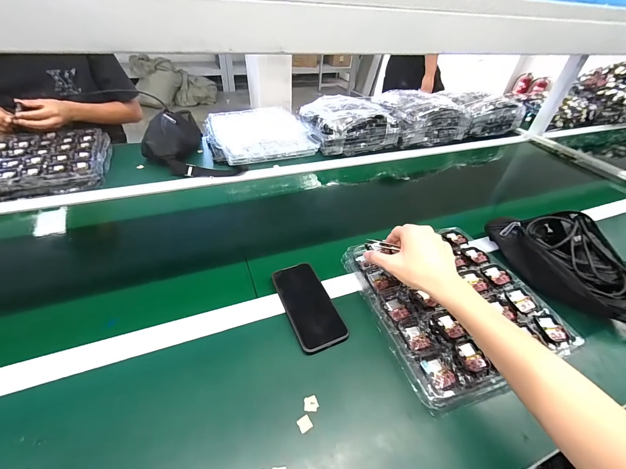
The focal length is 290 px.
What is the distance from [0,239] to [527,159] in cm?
210.7

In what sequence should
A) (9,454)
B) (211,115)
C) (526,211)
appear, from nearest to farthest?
(9,454) → (211,115) → (526,211)

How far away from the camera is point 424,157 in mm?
1072

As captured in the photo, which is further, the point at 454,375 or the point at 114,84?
the point at 114,84

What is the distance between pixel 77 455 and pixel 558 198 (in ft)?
5.254

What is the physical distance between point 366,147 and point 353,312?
0.640 metres

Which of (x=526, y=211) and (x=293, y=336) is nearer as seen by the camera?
(x=293, y=336)

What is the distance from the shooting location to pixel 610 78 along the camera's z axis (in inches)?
53.25

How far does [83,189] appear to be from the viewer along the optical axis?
71.6 centimetres

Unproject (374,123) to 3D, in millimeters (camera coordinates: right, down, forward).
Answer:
(195, -352, 902)

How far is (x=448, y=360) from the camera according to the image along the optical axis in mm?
396

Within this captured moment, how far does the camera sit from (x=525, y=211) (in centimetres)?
133.3

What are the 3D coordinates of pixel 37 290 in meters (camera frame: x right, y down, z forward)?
(-1.143, 0.231, 1.185)

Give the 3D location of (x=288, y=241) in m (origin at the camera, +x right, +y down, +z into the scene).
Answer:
(-0.232, 0.066, 2.722)

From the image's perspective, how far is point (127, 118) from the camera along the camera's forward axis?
106.6cm

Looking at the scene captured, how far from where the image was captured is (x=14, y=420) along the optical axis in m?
0.336

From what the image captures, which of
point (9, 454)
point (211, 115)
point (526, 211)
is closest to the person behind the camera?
point (9, 454)

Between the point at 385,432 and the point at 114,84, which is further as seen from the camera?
the point at 114,84

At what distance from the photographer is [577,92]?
143.5 centimetres

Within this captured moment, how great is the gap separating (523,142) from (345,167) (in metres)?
0.809

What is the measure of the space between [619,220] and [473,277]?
3.329 feet

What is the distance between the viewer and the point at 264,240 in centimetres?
264.6

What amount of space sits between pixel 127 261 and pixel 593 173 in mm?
2025
